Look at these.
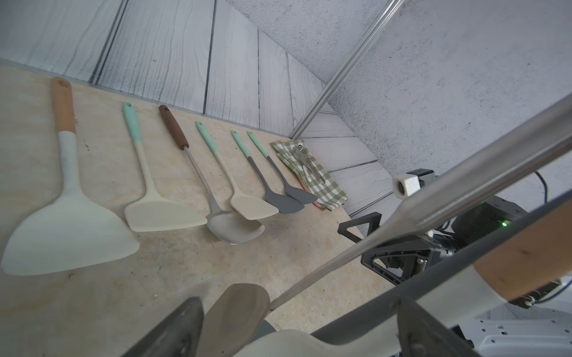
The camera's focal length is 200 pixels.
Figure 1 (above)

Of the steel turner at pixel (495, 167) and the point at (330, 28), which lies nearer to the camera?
The steel turner at pixel (495, 167)
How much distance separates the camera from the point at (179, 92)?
493 millimeters
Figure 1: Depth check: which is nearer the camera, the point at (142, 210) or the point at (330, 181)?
The point at (142, 210)
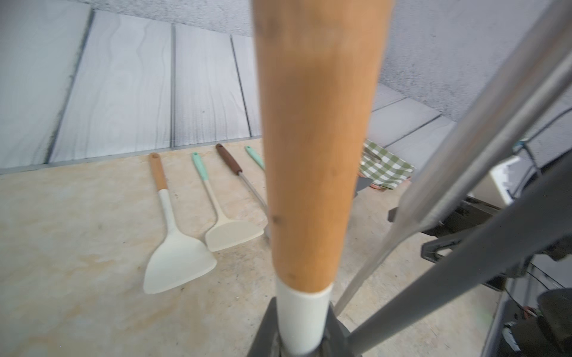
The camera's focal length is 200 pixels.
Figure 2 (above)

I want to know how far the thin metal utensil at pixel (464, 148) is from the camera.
81 millimeters
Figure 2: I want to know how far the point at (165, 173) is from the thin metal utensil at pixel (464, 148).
508 millimeters
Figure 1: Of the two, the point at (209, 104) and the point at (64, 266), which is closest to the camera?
The point at (64, 266)
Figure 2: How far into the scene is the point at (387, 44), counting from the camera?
698 millimeters
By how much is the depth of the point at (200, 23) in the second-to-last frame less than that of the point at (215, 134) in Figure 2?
152 millimeters
